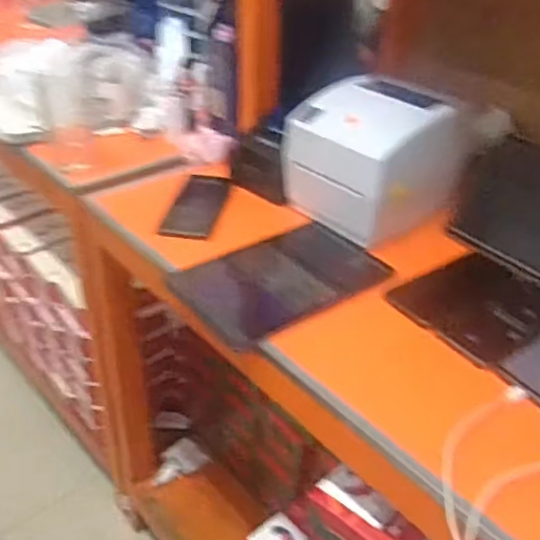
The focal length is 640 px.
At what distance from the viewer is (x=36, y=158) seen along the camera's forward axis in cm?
104.2

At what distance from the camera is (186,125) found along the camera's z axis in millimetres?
1146

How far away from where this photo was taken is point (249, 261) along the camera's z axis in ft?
2.748

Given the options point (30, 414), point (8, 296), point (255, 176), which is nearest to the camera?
point (255, 176)

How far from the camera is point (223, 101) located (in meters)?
1.143

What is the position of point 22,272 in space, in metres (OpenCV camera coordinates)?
(-0.517, 0.003, 1.361)

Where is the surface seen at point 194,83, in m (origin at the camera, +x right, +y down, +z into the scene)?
(-0.157, -0.391, 1.332)

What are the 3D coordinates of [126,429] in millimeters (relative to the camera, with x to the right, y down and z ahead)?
(-278, 308, 1268)

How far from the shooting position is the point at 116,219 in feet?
2.991

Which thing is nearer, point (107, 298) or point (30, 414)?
point (107, 298)

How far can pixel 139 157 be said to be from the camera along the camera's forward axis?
3.480ft

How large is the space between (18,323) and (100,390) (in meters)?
0.405

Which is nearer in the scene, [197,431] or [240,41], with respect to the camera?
[240,41]

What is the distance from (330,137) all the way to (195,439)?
2.666ft

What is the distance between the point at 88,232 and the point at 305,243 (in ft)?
1.196

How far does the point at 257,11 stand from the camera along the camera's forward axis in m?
0.971

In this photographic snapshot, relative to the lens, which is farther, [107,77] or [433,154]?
[107,77]

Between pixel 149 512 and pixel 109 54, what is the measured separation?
0.913 meters

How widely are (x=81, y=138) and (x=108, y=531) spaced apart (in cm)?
84.5

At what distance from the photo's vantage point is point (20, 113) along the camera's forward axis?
3.784 ft

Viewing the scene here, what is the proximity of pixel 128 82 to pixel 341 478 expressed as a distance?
0.826 m

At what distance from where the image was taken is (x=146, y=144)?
43.31 inches

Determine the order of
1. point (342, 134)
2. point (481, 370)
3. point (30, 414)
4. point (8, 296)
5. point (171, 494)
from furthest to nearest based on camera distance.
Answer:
point (30, 414) → point (8, 296) → point (171, 494) → point (342, 134) → point (481, 370)
